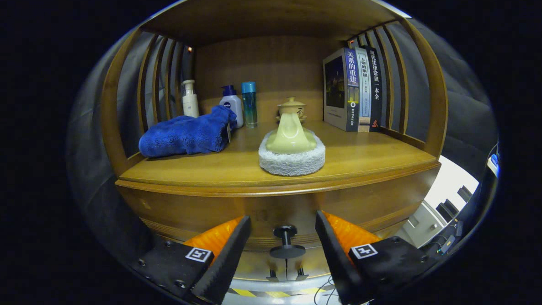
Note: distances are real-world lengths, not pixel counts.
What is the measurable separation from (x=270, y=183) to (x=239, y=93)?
41.3 centimetres

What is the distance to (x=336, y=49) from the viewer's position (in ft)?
1.14

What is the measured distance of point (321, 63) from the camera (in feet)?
1.26

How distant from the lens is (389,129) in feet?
0.83

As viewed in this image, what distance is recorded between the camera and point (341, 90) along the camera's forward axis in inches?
11.43

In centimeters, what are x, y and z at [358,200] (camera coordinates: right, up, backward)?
(9.4, -6.1, -13.0)

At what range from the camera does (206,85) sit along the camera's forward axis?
0.43m

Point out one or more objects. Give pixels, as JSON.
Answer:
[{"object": "drawer knob", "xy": [286, 241]}]

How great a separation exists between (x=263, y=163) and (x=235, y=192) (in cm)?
4.3

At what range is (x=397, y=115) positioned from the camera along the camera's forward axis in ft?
0.72

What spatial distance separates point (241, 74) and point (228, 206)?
0.46 meters

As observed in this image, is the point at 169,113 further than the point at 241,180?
Yes

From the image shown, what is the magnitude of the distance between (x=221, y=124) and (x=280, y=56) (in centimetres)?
36.1

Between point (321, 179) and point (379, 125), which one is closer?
point (321, 179)

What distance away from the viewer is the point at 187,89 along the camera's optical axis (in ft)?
1.17

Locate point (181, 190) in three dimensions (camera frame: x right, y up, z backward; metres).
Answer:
(-0.096, -0.045, -0.130)

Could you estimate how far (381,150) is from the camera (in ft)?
0.59

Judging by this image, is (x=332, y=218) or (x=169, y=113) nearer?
(x=332, y=218)
